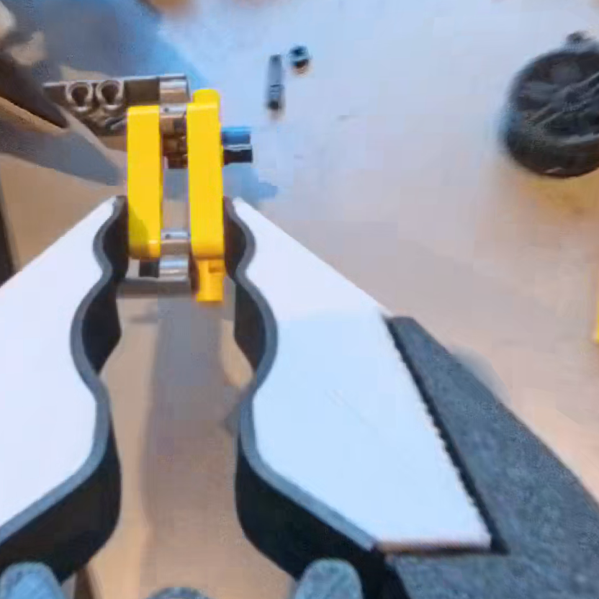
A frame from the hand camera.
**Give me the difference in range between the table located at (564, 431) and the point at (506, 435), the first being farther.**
3.1 inches

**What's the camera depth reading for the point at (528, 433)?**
3.4 inches

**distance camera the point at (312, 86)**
8.1 inches

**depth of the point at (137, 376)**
7.4 inches

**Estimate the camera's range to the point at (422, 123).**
7.6 inches

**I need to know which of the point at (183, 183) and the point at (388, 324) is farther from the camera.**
the point at (183, 183)

